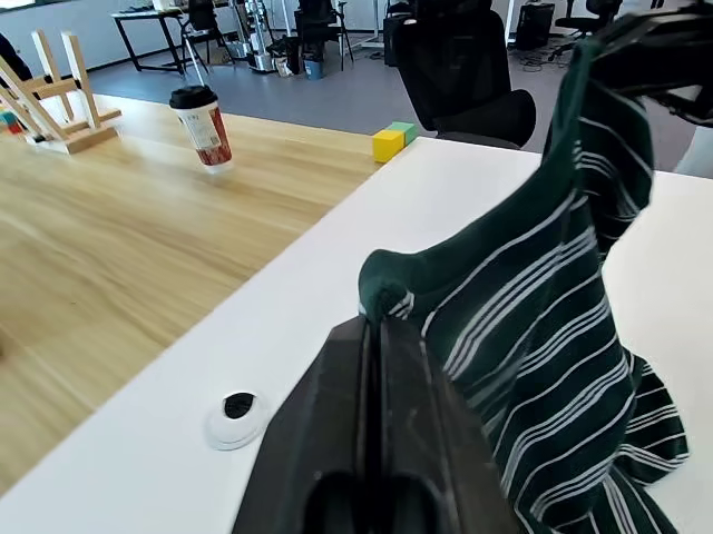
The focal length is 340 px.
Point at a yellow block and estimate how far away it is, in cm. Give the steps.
Position in the image: (390, 144)
Endpoints: (373, 146), (403, 146)
Span in pixels = 403 − 373 = 30 px
True span ≈ 6.1 cm
Depth = focal length × true span / span in pixels = 340 × 6.1 / 30 = 69.1 cm
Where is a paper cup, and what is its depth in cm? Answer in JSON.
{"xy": [202, 125], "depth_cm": 59.6}
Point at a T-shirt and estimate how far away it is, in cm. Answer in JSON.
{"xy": [535, 334], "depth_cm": 13.5}
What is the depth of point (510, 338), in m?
0.12
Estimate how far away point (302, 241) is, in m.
0.47
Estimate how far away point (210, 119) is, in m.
0.59
